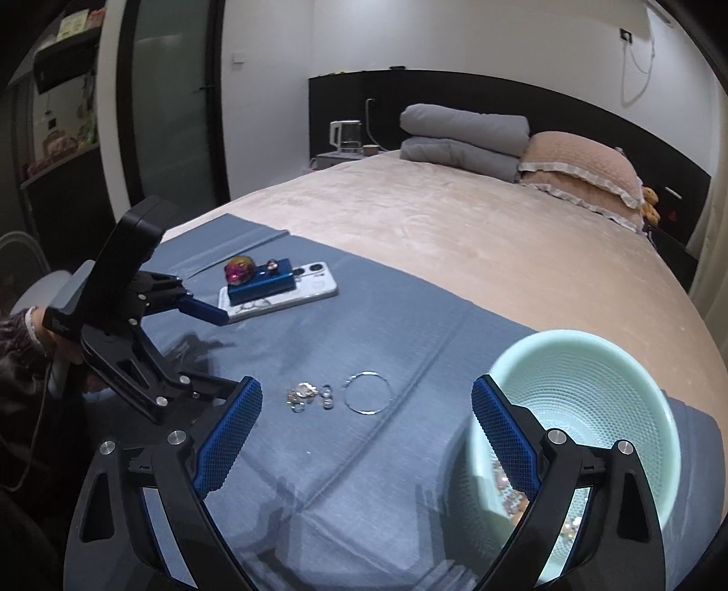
For this image, determine the depth of the pale mint perforated plastic basket at pixel (x=587, y=359). Answer: 188 millimetres.
In three-dimensional space, how far apart are the pale mint perforated plastic basket at pixel (x=587, y=359) and the point at (x=193, y=169)? Answer: 1905 millimetres.
whats closer to the camera the point at (x=251, y=340) or the point at (x=432, y=91) Answer: The point at (x=251, y=340).
What's the distance from my viewpoint to the point at (x=596, y=298)? Answer: 360 millimetres.
is the point at (x=433, y=121) behind the point at (x=216, y=202) depth-wise Answer: No.
Tell me the distance from the viewpoint to the point at (x=193, y=169). Answer: 1343 millimetres.
